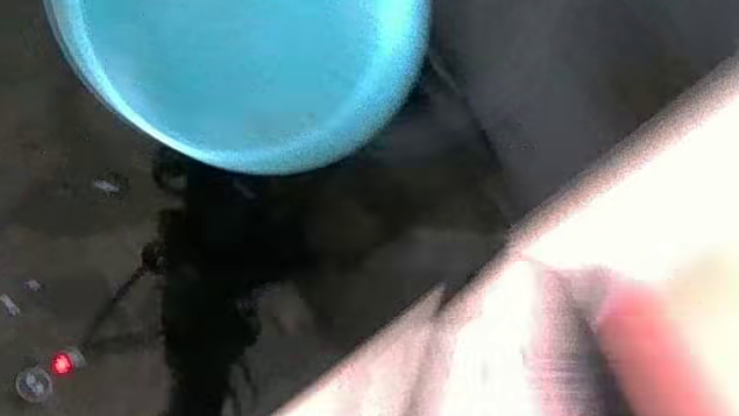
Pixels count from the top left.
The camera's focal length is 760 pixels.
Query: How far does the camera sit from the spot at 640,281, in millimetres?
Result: I'd say 370 millimetres.
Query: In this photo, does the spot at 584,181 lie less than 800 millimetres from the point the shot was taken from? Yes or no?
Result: yes
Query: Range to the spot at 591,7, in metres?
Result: It's 0.351 metres away.
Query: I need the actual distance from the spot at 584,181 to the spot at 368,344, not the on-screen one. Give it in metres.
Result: 0.129 metres or so.
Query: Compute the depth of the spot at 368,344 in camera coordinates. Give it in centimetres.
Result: The camera is 34.2 centimetres from the spot at 368,344.
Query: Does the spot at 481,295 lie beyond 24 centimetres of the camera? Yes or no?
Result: yes
